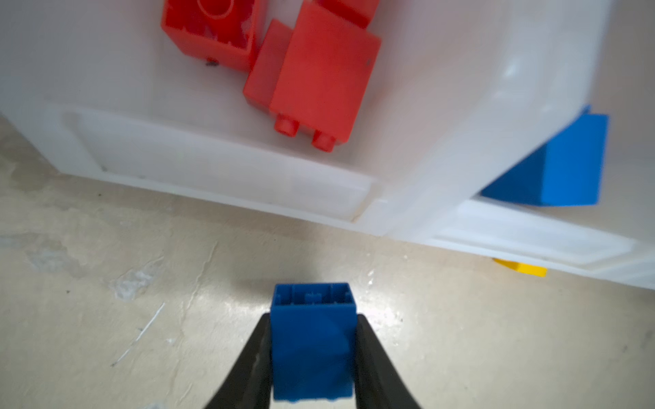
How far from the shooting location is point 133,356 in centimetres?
11.8

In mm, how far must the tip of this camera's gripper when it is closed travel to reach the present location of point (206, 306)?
63

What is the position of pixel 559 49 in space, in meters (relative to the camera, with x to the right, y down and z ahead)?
(0.049, -0.028, 0.046)

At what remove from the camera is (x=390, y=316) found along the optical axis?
13.7 centimetres

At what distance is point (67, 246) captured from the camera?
0.11m

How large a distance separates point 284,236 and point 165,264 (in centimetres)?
6.0

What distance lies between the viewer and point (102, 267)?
0.368 ft

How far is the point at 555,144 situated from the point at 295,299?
0.420 ft

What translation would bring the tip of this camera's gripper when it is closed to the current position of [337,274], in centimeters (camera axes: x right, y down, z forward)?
(1.3, -1.0, 3.5)

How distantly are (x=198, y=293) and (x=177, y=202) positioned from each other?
0.149ft

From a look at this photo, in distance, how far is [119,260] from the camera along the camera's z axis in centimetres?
11.3

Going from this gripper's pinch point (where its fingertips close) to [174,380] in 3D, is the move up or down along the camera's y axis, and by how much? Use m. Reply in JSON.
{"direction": "down", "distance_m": 0.040}

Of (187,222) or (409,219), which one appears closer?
(409,219)

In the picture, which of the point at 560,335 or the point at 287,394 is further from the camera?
the point at 560,335

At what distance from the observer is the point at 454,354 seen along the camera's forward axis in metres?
0.15

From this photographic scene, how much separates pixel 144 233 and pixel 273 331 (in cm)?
8.1

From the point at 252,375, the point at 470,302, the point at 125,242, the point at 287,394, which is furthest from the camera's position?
the point at 470,302

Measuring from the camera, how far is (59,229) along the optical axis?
0.11m

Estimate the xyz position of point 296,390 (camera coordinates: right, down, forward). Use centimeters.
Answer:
(-0.7, 6.6, 8.4)

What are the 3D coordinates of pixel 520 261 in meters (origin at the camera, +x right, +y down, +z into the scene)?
(0.095, 0.028, 0.107)

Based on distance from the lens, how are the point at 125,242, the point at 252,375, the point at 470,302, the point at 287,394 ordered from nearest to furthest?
the point at 252,375
the point at 287,394
the point at 125,242
the point at 470,302

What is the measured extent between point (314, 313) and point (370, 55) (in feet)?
0.30

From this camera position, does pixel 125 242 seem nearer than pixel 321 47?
No

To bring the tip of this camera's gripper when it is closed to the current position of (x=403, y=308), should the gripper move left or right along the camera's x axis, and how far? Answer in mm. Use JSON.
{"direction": "right", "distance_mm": 53}

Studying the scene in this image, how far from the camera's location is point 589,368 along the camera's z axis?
0.16 m

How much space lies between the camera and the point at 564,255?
10.4cm

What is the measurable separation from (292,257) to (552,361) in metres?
0.19
